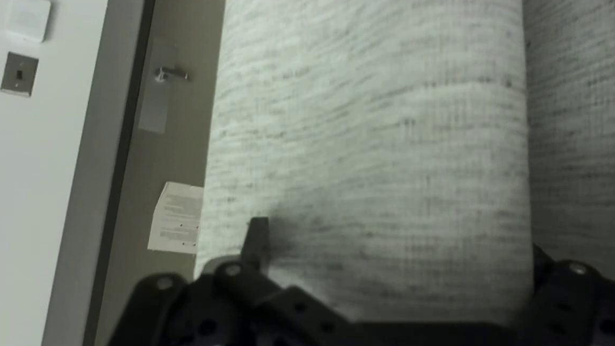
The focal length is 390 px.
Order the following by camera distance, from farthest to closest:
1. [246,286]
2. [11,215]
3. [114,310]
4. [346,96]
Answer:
[114,310] → [11,215] → [346,96] → [246,286]

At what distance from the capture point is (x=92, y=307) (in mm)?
1520

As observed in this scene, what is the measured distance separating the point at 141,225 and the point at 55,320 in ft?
1.588

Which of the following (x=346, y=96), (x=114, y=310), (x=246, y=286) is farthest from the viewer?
(x=114, y=310)

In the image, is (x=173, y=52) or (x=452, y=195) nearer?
(x=452, y=195)

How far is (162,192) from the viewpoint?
66.57 inches

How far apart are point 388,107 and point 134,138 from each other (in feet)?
5.782

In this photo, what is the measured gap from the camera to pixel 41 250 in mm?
1190

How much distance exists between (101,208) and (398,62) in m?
1.657

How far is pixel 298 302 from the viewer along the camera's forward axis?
3.67 inches

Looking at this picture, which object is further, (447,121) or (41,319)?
(41,319)

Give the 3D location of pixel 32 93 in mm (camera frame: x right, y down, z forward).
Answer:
(-869, -251, 1216)

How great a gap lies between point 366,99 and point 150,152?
1.731m

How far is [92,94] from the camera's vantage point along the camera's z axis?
1.328 metres

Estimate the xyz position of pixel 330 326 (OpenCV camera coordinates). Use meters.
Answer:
(0.005, 0.034, 0.085)

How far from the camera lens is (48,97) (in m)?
1.237

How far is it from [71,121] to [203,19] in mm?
816

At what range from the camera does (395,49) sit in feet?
0.462

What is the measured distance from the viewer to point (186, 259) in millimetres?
1665

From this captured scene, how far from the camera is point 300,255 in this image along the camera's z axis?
14.5cm

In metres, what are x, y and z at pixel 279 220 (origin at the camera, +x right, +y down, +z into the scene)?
(-0.011, 0.019, 0.154)

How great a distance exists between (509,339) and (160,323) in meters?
0.081

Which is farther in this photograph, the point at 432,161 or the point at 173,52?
the point at 173,52
